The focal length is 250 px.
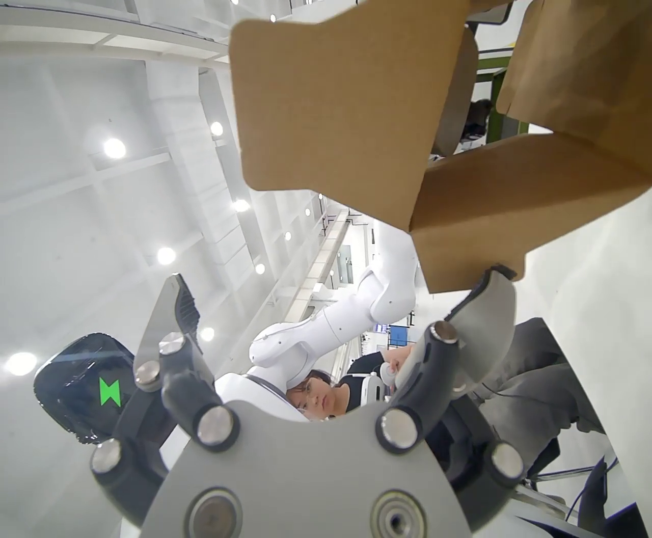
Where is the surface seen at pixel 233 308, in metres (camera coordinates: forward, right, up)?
(4.940, -1.743, -1.132)

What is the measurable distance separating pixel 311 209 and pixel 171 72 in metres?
4.159

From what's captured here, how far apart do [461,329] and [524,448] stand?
0.871m

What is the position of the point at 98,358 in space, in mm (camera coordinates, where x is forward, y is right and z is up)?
(420, -405, -195)

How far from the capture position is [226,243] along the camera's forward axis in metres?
4.750

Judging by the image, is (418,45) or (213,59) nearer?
(418,45)

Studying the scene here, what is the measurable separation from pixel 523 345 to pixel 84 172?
483.8 centimetres

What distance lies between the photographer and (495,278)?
0.087 meters

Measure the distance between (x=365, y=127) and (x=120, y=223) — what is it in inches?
184.35

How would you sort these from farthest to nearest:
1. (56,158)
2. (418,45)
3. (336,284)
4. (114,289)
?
(336,284), (114,289), (56,158), (418,45)

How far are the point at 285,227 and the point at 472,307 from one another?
19.320 feet

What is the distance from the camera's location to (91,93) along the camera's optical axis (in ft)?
10.444

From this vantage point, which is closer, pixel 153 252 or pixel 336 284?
pixel 153 252

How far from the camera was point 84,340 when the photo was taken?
16.64 inches

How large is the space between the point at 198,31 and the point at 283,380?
5370mm

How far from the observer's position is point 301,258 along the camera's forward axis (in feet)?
21.262

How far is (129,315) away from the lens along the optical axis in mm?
3732

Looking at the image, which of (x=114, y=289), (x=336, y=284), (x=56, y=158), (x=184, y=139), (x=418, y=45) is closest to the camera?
(x=418, y=45)

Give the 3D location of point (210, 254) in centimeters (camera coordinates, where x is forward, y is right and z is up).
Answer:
(470.0, -210.9, -1.8)

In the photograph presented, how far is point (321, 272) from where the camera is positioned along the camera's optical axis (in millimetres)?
6523

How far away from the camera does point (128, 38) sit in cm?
286.4

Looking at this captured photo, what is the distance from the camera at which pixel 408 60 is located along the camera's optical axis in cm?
5.6

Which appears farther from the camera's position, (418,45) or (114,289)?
(114,289)
